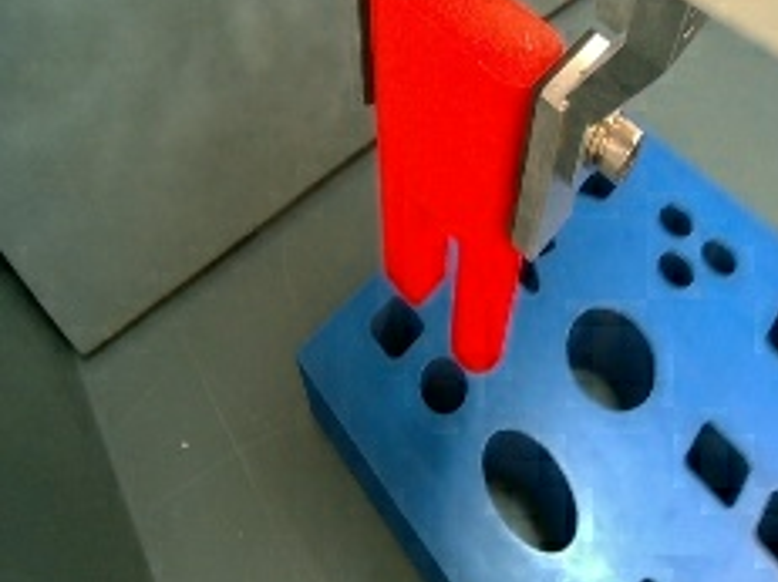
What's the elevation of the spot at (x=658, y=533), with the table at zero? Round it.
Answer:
Its height is 0.05 metres.
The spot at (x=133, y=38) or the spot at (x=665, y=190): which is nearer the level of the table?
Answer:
The spot at (x=665, y=190) is lower.
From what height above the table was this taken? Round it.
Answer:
The camera is at 0.27 metres.
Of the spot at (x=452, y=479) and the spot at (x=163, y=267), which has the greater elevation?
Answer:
The spot at (x=452, y=479) is higher.
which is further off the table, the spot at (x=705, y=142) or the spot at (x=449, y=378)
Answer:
The spot at (x=449, y=378) is higher.
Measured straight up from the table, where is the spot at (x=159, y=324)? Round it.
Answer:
Its height is 0.00 metres.
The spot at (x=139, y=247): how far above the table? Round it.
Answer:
Its height is 0.03 metres.
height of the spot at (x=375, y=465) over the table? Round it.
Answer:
It's 0.05 metres up.
